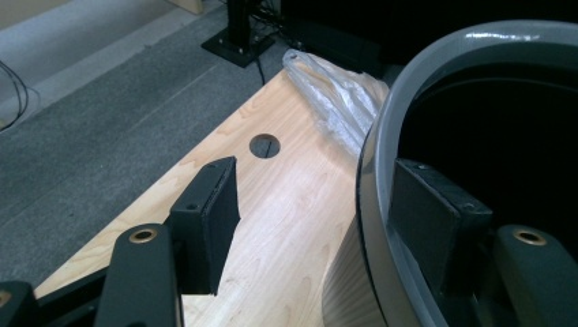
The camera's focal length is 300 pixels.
### How far apart, point to point, are the spot at pixel [139, 91] and the spot at pixel [48, 177]?
A) 0.119 meters
B) 0.529 meters
C) 0.251 meters
B) 0.529 meters

### Work out how far the spot at pixel [34, 211] is from the camera's viewpoint.
A) 2.283 meters
B) 1.051 meters
B) 1.051 meters

### Please compare the spot at pixel [100, 47] and the spot at pixel [340, 120] and say which is nearer to the camera.
A) the spot at pixel [100, 47]
B) the spot at pixel [340, 120]
B) the spot at pixel [340, 120]

